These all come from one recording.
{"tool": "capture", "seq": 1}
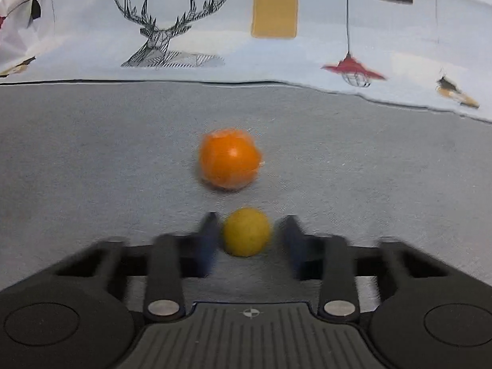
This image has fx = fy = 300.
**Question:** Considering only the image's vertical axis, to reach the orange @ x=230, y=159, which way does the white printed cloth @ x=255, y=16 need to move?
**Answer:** down

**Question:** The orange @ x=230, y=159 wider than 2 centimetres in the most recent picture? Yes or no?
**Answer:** yes

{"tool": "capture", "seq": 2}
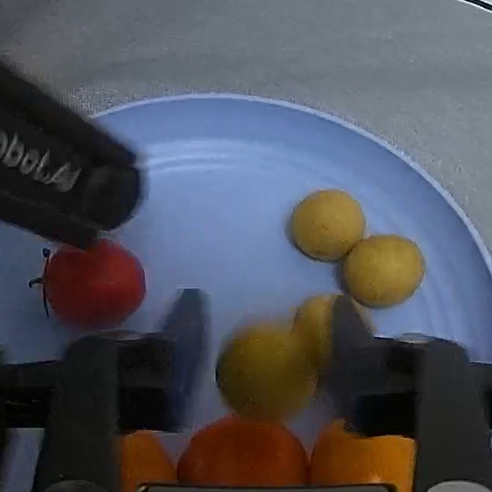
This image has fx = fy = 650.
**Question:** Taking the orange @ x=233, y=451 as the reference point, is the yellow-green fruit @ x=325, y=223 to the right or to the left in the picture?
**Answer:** right

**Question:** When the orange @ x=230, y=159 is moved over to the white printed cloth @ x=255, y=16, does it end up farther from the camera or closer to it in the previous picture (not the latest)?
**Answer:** farther

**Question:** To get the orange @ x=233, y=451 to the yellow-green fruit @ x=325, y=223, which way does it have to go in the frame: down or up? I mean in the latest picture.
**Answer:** up

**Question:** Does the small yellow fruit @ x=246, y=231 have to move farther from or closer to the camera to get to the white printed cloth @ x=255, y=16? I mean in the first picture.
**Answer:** farther

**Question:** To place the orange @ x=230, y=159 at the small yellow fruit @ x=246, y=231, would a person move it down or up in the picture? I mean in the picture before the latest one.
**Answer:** down

